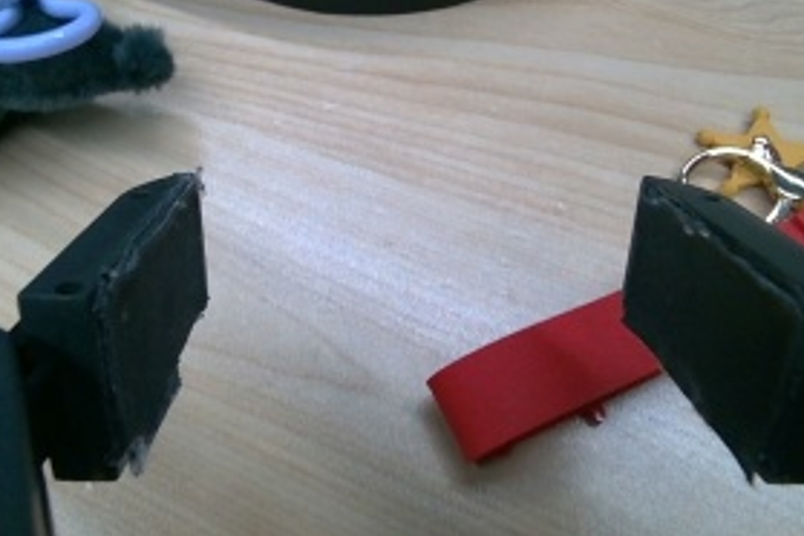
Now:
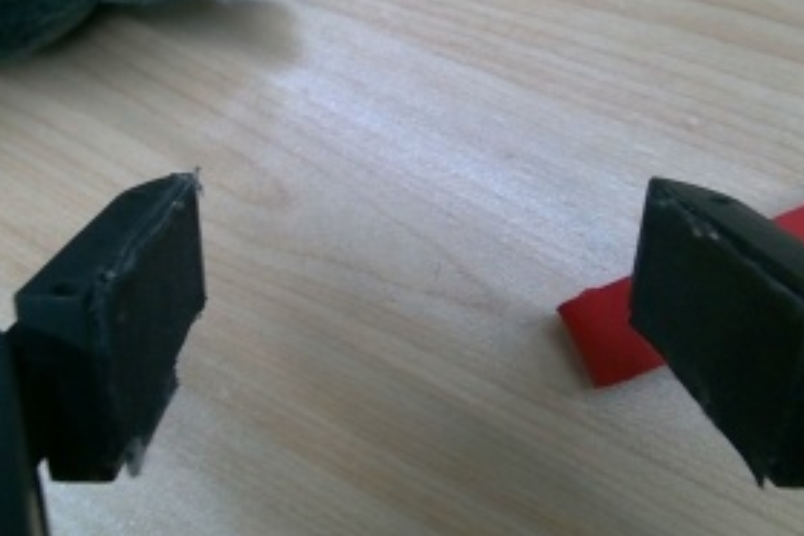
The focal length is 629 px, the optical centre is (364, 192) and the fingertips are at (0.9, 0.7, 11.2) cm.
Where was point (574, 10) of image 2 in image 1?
[451, 114]
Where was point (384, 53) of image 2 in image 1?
[275, 155]
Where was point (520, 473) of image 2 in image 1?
out of view
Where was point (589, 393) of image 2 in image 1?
[464, 473]
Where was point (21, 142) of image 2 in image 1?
out of view
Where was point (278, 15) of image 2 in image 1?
[178, 126]
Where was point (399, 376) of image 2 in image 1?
[272, 462]
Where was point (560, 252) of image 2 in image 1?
[437, 332]
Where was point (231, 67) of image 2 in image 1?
[131, 172]
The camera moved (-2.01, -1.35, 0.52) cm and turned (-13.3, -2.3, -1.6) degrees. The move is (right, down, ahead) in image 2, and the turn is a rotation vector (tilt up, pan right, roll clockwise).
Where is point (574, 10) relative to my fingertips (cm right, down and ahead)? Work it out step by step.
Match in image 1: (451, 114)
Lens distortion: small
Corrected for the turn = (451, 114) rotated by (13.3, 2.3, 1.6) degrees = (487, -40)
Disparity in x = 487 - 574 = -87 px
Pixels from centre = 487 - 364 = 123 px
Depth = (focal length · move right - pixels from centre · move ahead) / disparity = (629 · (-2.01) - 123 · 0.52) / (-87) = (-1264.29 - 63.96) / (-87) = -1328.25 / (-87) = 15.3 cm
Right of the camera = (x - centre x) · depth / focal length = (574 - 364) · 15.3 / 629 = 5.1 cm
Down from the camera = (y - centre y) · depth / focal length = (10 - 192) · 15.3 / 629 = -4.4 cm
Offset = (right, down, depth) - fingertips = (5.1, -4.4, 15.3) - (0.9, 0.7, 11.2) = (4.2, -5.1, 4.1) cm
Is that point where the fingertips would close? no
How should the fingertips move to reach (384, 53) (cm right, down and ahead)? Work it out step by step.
Match in image 1: (275, 155)
Lens distortion: small
Corrected for the turn = (275, 155) rotated by (13.3, 2.3, 1.6) degrees = (301, 2)
Disparity in x = 301 - 384 = -83 px
Pixels from centre = 301 - 364 = -63 px
Depth = (focal length · move right - pixels from centre · move ahead) / disparity = (629 · (-2.01) - (-63) · 0.52) / (-83) = (-1264.29 - (-32.76)) / (-83) = -1231.53 / (-83) = 14.8 cm
Right of the camera = (x - centre x) · depth / focal length = (384 - 364) · 14.8 / 629 = 0.5 cm
Down from the camera = (y - centre y) · depth / focal length = (53 - 192) · 14.8 / 629 = -3.3 cm
Offset = (right, down, depth) - fingertips = (0.5, -3.3, 14.8) - (0.9, 0.7, 11.2) = (-0.4, -4.0, 3.6) cm
Is that point where the fingertips would close? no
